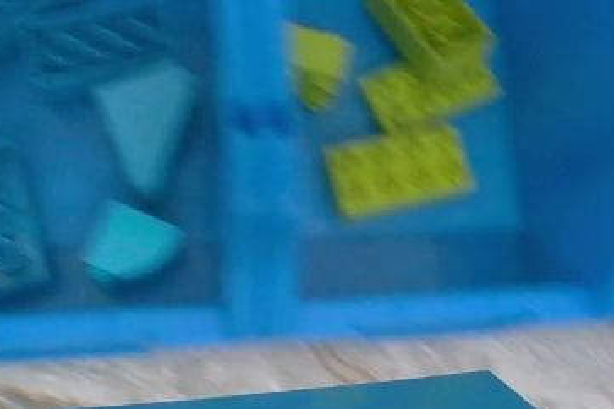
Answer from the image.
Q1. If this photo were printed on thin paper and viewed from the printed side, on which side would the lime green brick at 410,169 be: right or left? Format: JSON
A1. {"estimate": "right"}

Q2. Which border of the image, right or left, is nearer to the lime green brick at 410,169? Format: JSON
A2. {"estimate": "right"}

